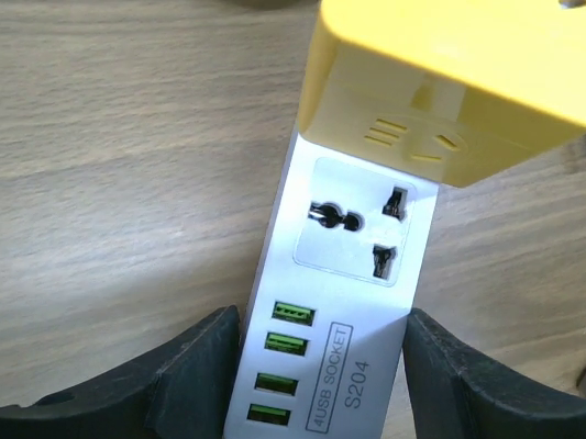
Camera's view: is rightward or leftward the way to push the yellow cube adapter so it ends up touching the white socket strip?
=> Leftward.
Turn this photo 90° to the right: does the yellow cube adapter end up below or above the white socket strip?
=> Below.
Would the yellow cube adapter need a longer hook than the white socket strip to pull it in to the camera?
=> No.
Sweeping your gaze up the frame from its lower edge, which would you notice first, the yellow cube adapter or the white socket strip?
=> The white socket strip.
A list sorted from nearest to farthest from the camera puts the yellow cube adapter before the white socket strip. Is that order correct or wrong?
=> Correct.
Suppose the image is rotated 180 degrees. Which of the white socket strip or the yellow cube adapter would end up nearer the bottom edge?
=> The yellow cube adapter.
